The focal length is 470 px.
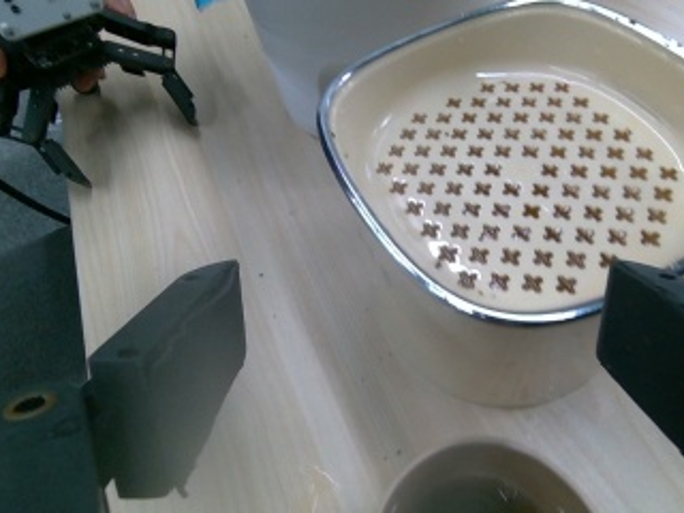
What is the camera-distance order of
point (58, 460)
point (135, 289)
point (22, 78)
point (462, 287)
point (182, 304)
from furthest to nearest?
1. point (22, 78)
2. point (135, 289)
3. point (462, 287)
4. point (182, 304)
5. point (58, 460)

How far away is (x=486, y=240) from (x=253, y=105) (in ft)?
0.963

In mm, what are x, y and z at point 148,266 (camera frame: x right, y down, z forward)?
(-130, 7, 324)

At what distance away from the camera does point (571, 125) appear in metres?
0.191

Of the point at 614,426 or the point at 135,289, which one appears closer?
the point at 614,426

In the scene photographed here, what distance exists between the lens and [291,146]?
1.202 feet

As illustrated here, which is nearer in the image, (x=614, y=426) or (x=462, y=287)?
(x=462, y=287)

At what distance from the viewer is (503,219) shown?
171mm

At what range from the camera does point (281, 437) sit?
24.4 centimetres

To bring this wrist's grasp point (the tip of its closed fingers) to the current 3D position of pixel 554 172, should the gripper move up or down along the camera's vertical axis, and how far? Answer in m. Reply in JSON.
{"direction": "up", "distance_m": 0.042}

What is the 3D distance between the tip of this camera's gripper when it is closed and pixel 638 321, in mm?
47

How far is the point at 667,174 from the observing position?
170mm

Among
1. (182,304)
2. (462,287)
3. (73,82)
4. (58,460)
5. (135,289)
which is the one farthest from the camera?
(73,82)

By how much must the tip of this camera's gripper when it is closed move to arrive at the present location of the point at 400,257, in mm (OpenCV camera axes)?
(0, -8, 27)

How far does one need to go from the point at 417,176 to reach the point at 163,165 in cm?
25.8

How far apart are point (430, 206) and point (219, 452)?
17.0cm

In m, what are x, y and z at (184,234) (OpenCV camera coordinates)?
(-0.109, -0.016, 0.334)

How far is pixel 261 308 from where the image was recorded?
289 millimetres

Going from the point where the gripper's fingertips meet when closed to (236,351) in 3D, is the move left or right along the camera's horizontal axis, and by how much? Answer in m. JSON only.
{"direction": "left", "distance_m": 0.039}

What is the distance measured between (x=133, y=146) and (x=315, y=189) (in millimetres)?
171

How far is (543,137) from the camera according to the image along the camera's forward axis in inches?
7.52

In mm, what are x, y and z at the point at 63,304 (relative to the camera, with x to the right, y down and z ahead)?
(-236, 41, 412)

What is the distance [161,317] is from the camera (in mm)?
77

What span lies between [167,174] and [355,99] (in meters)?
0.226

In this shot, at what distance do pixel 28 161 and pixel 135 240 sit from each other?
142.4cm

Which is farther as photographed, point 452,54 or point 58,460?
point 452,54

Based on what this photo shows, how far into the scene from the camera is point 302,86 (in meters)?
0.315
